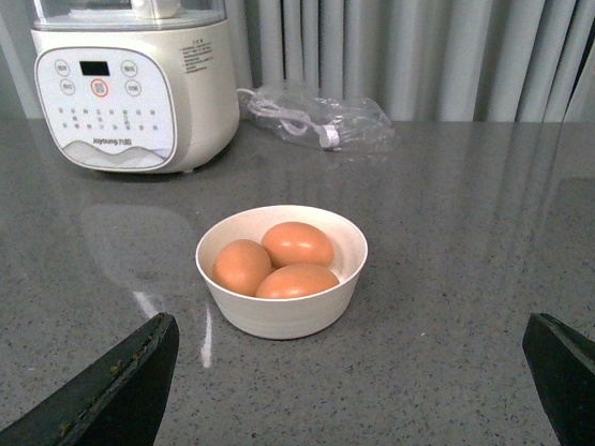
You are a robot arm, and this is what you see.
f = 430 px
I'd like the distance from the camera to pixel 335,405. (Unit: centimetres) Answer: approx. 23.6 centimetres
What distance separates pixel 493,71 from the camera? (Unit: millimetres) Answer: approx. 697 millimetres
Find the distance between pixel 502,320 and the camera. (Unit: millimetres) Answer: approx. 291 millimetres
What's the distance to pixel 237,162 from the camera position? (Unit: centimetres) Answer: approx. 56.0 centimetres
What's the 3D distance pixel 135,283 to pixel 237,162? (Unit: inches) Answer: approx. 10.2 inches
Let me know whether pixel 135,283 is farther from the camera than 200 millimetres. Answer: yes
